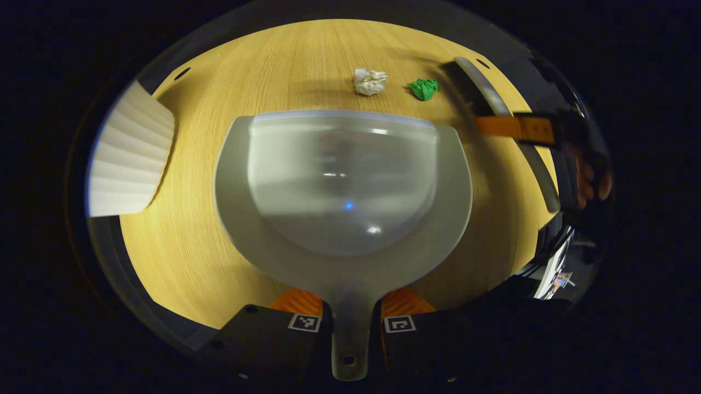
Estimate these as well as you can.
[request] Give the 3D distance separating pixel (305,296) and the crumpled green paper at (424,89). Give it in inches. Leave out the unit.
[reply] 11.3
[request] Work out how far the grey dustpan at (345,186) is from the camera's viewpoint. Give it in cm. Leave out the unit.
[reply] 15.8
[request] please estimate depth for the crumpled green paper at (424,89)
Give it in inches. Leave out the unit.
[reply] 7.0
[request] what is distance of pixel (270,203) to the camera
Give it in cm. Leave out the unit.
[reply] 14.6
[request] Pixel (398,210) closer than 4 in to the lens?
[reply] no
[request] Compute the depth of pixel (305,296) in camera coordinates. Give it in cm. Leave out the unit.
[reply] 9.5
